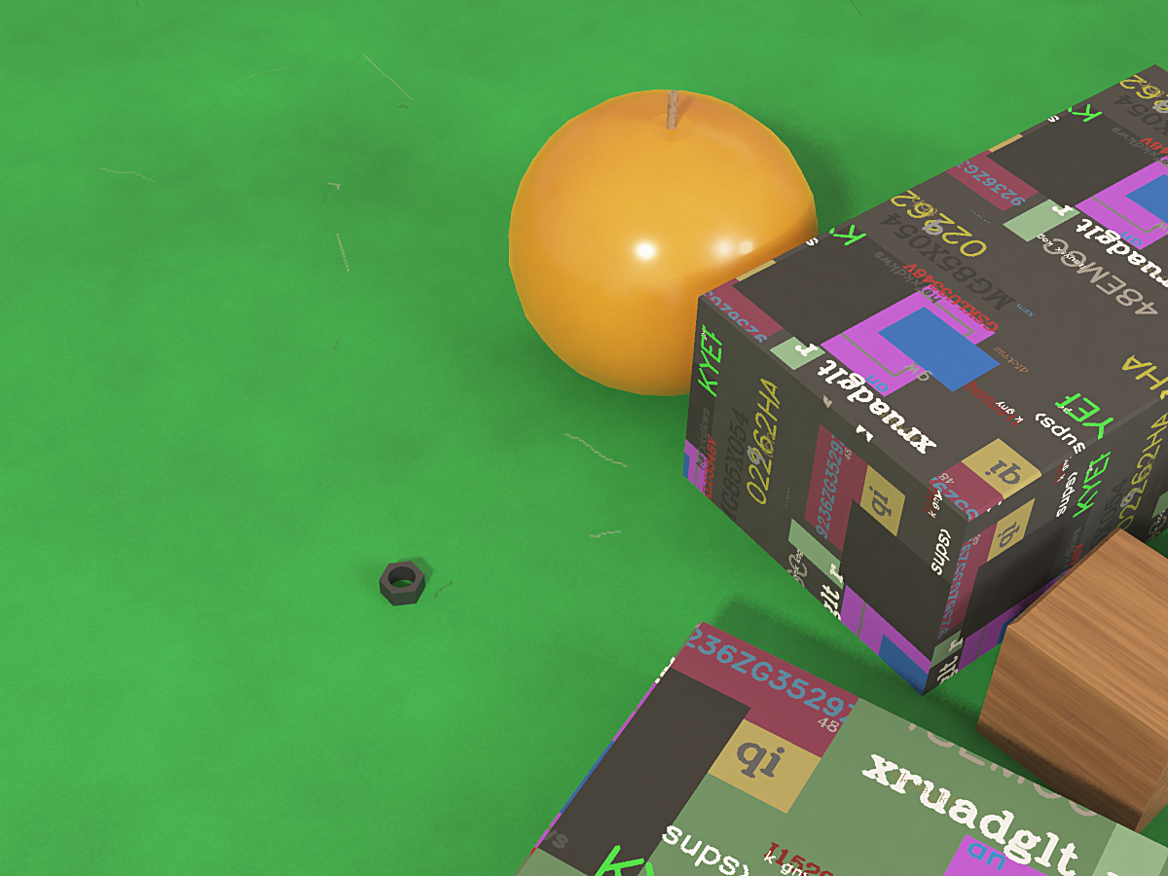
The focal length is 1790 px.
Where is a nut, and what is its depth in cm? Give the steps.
Position in the image: (398, 574)
Edges: (380, 585), (424, 581)
Apparent size = √((424 - 380)² + (585 - 581)²) = 44 px
Actual size ≈ 1.1 cm
Distance = focal length · actual size / apparent size = 1790 · 1.1 / 44 = 44.8 cm
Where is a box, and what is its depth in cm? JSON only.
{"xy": [953, 385], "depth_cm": 40.1}
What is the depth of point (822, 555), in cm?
42.6
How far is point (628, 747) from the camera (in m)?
0.376
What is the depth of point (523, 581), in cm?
44.1
